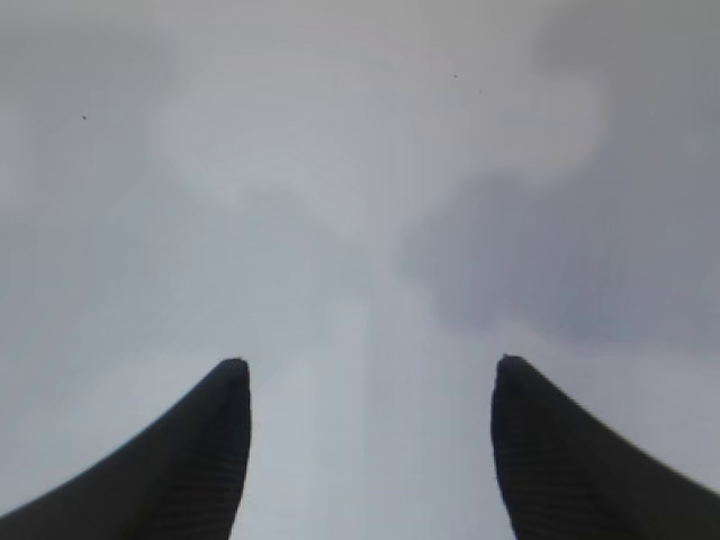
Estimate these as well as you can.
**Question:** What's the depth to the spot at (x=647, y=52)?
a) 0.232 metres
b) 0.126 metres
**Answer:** a

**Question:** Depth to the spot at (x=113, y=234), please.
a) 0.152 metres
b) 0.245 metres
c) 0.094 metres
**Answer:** b

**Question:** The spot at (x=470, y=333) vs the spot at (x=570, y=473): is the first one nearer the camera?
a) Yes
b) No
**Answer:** b

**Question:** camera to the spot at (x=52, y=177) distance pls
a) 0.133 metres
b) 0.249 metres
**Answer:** b

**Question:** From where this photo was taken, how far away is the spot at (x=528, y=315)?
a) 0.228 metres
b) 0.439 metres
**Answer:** a

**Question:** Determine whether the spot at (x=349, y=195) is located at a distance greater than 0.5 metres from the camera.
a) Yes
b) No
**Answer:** b

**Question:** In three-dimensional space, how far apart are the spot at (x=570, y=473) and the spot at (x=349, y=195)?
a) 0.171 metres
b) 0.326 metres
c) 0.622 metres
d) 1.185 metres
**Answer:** a

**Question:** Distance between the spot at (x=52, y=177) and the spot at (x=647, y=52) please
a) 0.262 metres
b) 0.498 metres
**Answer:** a

